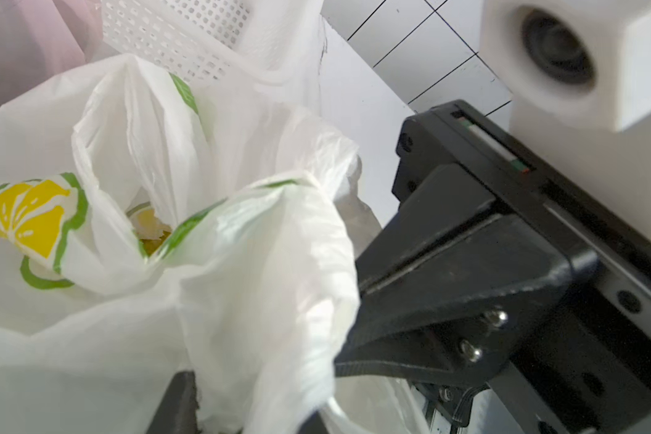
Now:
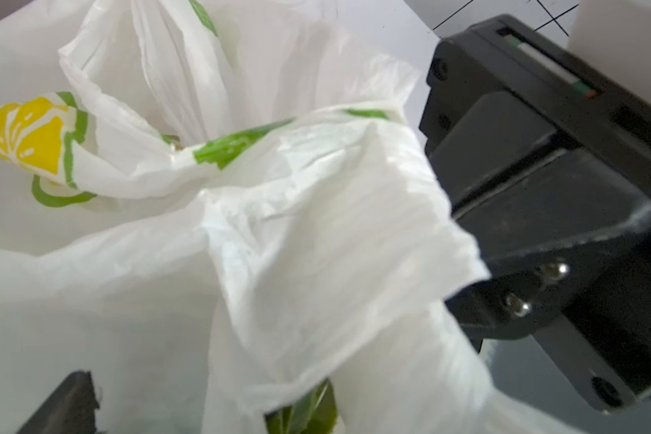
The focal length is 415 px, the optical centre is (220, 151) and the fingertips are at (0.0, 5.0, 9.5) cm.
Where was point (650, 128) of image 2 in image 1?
[571, 200]
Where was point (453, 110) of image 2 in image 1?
[417, 177]
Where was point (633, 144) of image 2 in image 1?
[556, 213]
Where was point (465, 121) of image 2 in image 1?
[422, 187]
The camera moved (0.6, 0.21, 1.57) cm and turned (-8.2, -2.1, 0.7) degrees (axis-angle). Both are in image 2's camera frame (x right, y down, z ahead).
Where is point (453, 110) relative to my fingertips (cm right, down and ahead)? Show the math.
In image 1: (417, 177)
Lens distortion: small, but non-square pixels can throw off triangulation
Depth ≈ 14.3 cm
Right of the camera = (x - centre x) · depth / focal length = (453 - 220) · 14.3 / 415 = 8.0 cm
Down from the camera = (y - centre y) · depth / focal length = (110 - 151) · 14.3 / 415 = -1.4 cm
Offset = (right, down, depth) - fingertips = (8.0, -1.4, 14.3) - (0.0, 5.0, 9.5) = (8.0, -6.4, 4.8) cm
Would the fingertips close on that exact spot? no
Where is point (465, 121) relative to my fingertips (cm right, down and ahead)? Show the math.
In image 1: (422, 187)
Lens distortion: small, but non-square pixels can throw off triangulation
Depth ≈ 11.9 cm
Right of the camera = (x - centre x) · depth / focal length = (465 - 220) · 11.9 / 415 = 7.0 cm
Down from the camera = (y - centre y) · depth / focal length = (121 - 151) · 11.9 / 415 = -0.9 cm
Offset = (right, down, depth) - fingertips = (7.0, -0.9, 11.9) - (0.0, 5.0, 9.5) = (7.0, -5.9, 2.4) cm
Would the fingertips close on that exact spot? no
